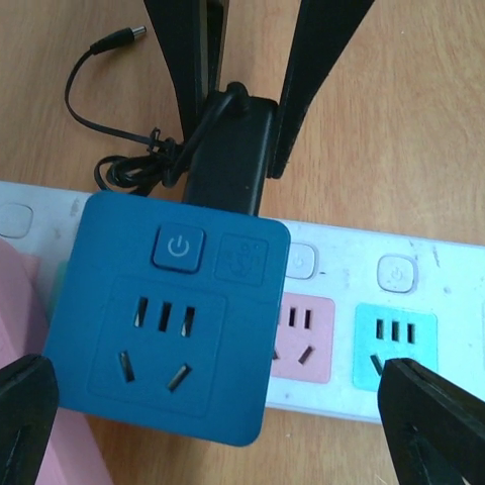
Looking at the gripper, is the blue cube adapter off to its left or its right?
Left
How far in front of the end effector tip, along its axis, is the blue cube adapter? Give it in cm. No need to be exact.
Approx. 1 centimeter
